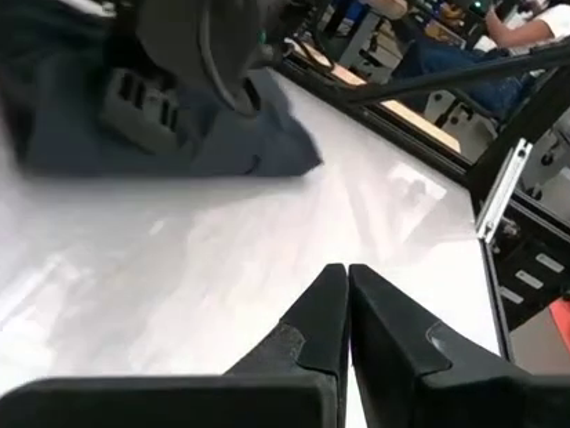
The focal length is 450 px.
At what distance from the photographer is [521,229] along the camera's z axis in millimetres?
681

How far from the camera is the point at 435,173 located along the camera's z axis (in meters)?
0.656

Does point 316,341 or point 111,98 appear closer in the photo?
point 316,341

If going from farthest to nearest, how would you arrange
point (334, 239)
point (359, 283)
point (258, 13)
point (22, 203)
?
point (334, 239) → point (22, 203) → point (258, 13) → point (359, 283)

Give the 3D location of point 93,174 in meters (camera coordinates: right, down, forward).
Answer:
(-0.138, -0.029, 0.328)

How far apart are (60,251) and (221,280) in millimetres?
106

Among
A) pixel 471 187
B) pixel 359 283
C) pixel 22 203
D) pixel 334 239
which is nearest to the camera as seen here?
pixel 359 283

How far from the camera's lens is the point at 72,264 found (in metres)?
0.278

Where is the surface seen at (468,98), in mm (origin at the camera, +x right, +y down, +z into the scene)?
(943, -592, 2244)

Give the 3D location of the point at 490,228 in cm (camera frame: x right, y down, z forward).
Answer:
(27.0, 1.9, 57.4)

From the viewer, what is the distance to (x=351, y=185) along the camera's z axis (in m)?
0.511

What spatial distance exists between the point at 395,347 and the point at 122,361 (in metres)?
0.221

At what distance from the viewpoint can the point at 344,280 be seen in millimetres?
94

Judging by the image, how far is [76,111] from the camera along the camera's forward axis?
0.990 ft

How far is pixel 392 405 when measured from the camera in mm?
68

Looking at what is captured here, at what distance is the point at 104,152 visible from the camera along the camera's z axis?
30.9cm

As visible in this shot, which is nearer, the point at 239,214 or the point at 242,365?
the point at 242,365

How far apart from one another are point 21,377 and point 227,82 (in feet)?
0.583

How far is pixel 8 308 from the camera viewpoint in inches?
9.52

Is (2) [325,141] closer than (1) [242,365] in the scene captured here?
No

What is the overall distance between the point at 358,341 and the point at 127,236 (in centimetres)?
25.5

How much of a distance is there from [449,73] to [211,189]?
39.8 centimetres

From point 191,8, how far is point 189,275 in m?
0.174
